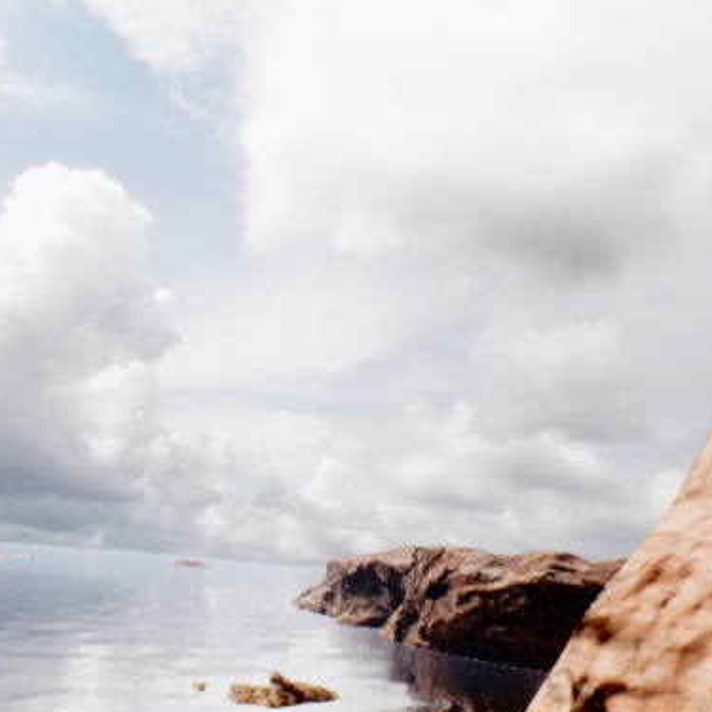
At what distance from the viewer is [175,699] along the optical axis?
48728mm

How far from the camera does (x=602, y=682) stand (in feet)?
108

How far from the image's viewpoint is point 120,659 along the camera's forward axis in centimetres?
6221

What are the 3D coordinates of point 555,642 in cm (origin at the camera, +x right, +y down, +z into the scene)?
(2539, 3757, 7795)

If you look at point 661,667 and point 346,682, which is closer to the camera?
point 661,667

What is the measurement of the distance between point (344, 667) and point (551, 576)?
93.9ft

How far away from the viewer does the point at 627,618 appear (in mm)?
34447

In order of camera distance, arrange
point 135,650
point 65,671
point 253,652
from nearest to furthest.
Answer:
point 65,671, point 135,650, point 253,652

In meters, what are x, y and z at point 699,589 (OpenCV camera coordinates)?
(18.17, 12.72, 33.05)

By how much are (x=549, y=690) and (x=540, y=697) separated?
1111 mm

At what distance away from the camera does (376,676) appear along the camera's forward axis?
6619 centimetres

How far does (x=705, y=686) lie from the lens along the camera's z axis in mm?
29821

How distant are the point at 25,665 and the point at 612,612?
54174 mm

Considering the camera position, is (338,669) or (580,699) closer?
(580,699)

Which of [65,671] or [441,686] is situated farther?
[441,686]

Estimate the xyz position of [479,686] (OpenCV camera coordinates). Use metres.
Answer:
(13.51, 37.33, 66.33)

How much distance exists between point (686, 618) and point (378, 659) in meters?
53.6

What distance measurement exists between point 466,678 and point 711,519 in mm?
45730

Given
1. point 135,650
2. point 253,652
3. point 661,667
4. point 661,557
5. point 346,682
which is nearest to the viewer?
point 661,667

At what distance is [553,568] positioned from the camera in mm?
78220

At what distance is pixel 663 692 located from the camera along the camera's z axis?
102 ft

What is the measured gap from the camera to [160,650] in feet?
228

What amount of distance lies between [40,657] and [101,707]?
799 inches
